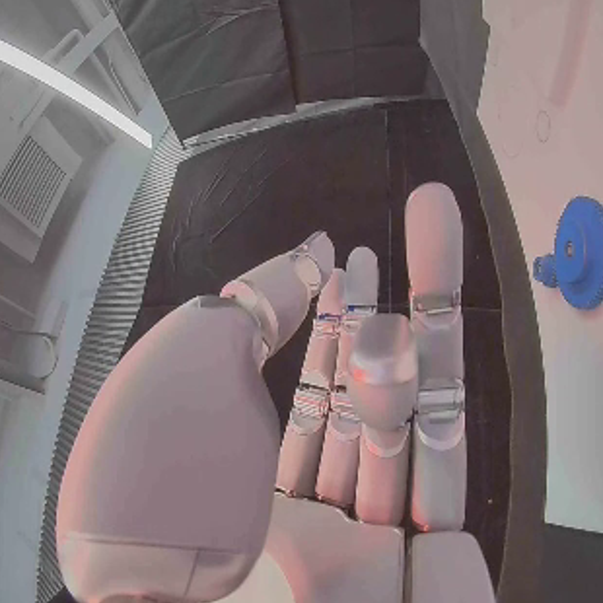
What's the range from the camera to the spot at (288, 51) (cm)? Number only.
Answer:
99.6
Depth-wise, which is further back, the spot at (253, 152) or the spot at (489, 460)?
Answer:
spot at (253, 152)
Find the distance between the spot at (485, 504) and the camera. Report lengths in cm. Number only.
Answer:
51.7
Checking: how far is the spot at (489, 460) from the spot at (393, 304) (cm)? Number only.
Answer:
44.4
